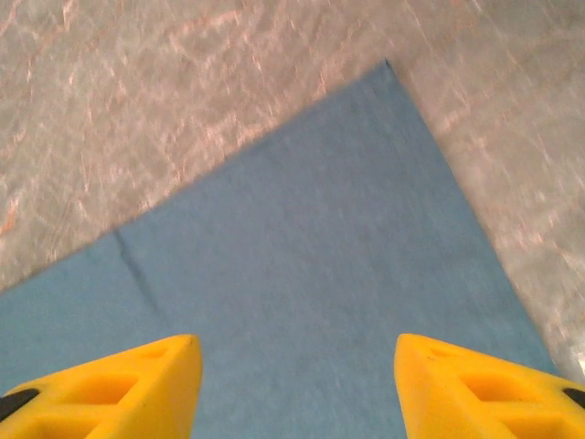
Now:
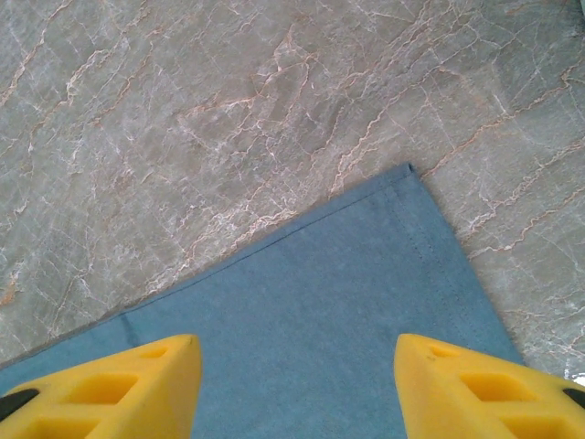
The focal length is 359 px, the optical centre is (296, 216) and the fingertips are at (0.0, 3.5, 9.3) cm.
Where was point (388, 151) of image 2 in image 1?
[368, 57]
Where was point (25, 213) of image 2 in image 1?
[24, 140]
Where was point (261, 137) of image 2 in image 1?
[248, 50]
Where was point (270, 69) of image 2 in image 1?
out of view
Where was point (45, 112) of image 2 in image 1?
[42, 39]
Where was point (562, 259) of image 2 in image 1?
[533, 152]
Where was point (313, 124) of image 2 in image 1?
[298, 34]
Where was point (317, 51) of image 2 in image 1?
out of view
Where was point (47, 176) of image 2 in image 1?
[46, 101]
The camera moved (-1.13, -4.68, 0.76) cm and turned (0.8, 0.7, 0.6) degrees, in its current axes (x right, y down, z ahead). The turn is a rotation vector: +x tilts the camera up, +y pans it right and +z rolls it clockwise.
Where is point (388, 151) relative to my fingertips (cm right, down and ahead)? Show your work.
Same point in image 1: (368, 57)
Lens distortion: small
With the camera's turn undone = (368, 57) rotated by (-0.8, -0.7, -0.6) degrees = (361, 63)
Parallax in y = 63 - 151 = -88 px
Pixels from centre = 63 - 216 = -153 px
Depth = (focal length * move down - pixels from centre * move ahead) / parallax = (359 * (-4.68) - (-153) * 0.76) / (-88) = (-1680.12 - (-116.28)) / (-88) = -1563.84 / (-88) = 17.8 cm
Right of the camera = (x - centre x) * depth / focal length = (388 - 296) * 17.8 / 359 = 4.6 cm
Down from the camera = (y - centre y) * depth / focal length = (151 - 216) * 17.8 / 359 = -3.2 cm
Offset = (right, down, depth) - fingertips = (4.6, -3.2, 17.8) - (0.0, 3.5, 9.3) = (4.6, -6.7, 8.5) cm
Between the fingers? no
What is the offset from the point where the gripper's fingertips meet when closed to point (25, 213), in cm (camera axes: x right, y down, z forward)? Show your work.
Same point in image 1: (24, 140)
Lens distortion: small
With the camera's turn undone = (24, 140) rotated by (-0.8, -0.7, -0.6) degrees = (17, 147)
Parallax in y = 147 - 213 = -66 px
Pixels from centre = 147 - 216 = -69 px
Depth = (focal length * move down - pixels from centre * move ahead) / parallax = (359 * (-4.68) - (-69) * 0.76) / (-66) = (-1680.12 - (-52.44)) / (-66) = -1627.68 / (-66) = 24.7 cm
Right of the camera ≈ -18.9 cm
Down from the camera ≈ -0.2 cm
Offset = (right, down, depth) - fingertips = (-18.9, -0.2, 24.7) - (0.0, 3.5, 9.3) = (-18.9, -3.7, 15.4) cm
Between the fingers? no
